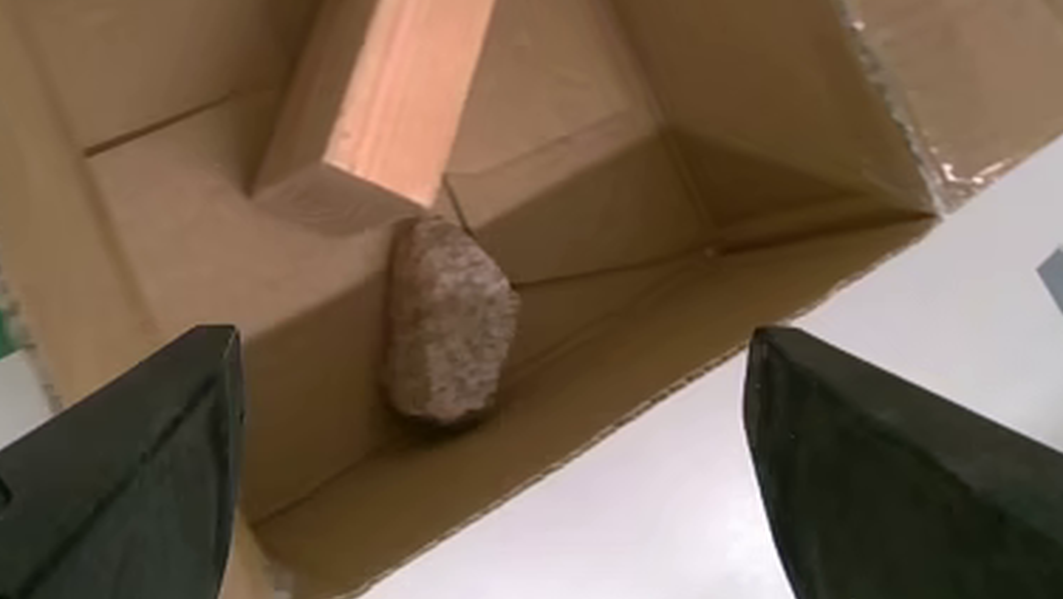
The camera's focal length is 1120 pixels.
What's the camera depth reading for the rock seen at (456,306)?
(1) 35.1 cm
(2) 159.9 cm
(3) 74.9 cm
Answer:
1
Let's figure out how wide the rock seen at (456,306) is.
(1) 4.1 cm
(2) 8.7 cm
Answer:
1
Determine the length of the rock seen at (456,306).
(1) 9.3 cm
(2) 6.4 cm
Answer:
2
